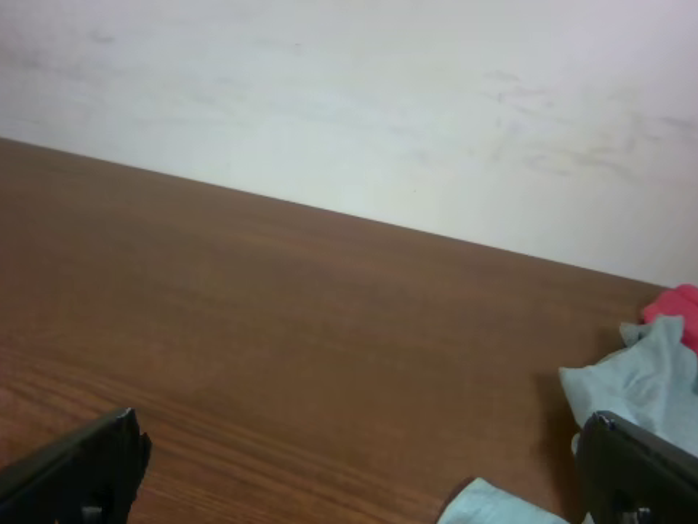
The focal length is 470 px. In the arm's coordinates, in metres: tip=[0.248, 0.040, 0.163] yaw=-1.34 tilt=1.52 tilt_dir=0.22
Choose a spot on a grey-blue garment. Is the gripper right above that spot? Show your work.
Grey-blue garment: at (644, 384)
Going straight down, the gripper lands: below the picture
Offset right in the picture ≈ 0.236 m
Offset up in the picture ≈ 0.205 m
Picture right, in the arm's axes = (cos(yaw), sin(yaw)) = (cos(-1.34), sin(-1.34)) = (0.229, -0.973)
Picture up, in the arm's axes = (-sin(yaw), cos(yaw)) = (0.973, 0.229)
Move = offset right × picture right + offset up × picture up = 0.236 × (0.229, -0.973) + 0.205 × (0.973, 0.229) = (0.254, -0.183) m
Target = tip + move = (0.248, 0.040) + (0.254, -0.183) = (0.502, -0.143) m
Distance to move = √(0.254² + (-0.183)²) = 0.313 m
Lined up (within 0.02 m)? 0.313 ≥ 0.02, so no
